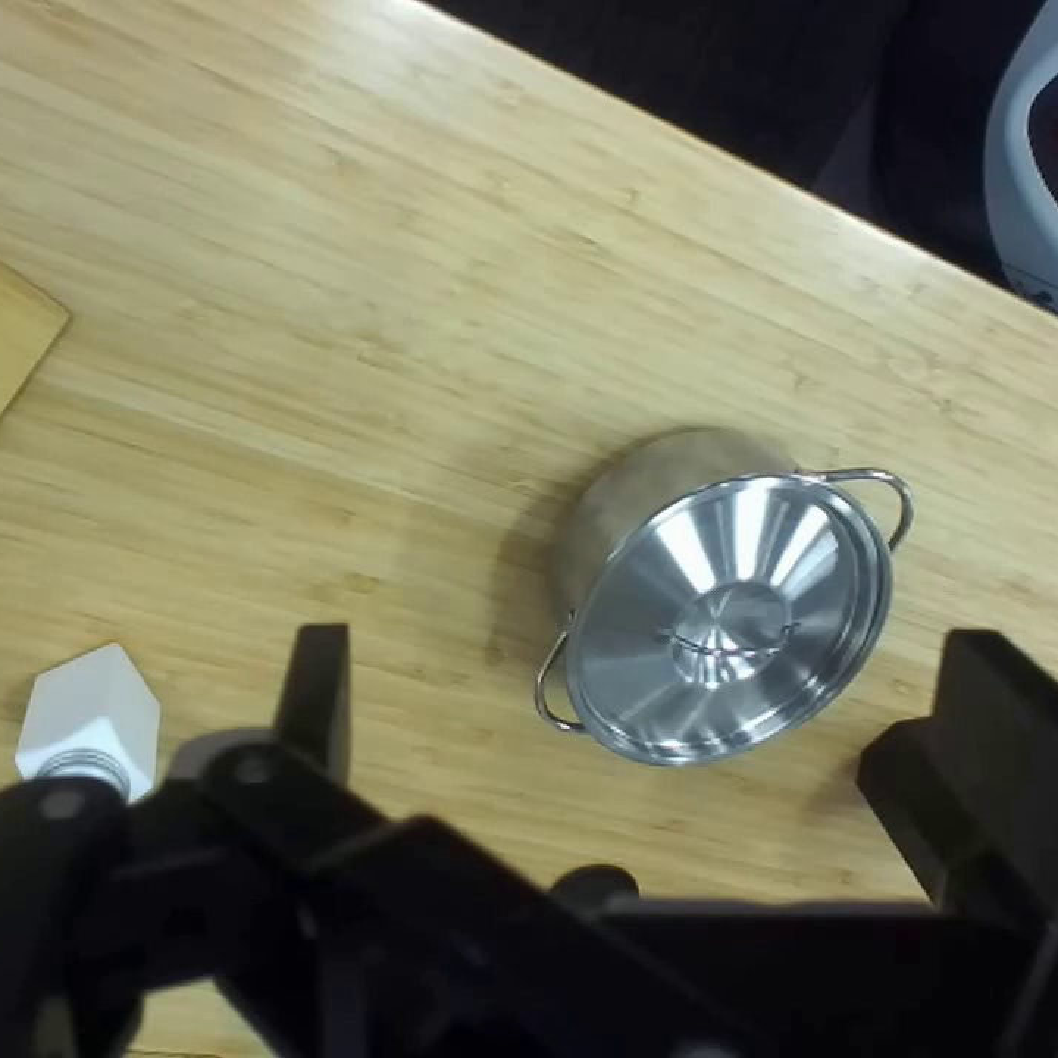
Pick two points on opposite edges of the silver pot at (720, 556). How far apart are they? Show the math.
Real size ≈ 12.5 cm
Edges: (672, 763), (757, 442)
Size in the image = √((757 − 672)² + (763 − 442)²) = 332 px
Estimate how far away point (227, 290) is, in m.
0.35
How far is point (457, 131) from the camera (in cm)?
34.4
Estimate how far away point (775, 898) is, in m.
0.56
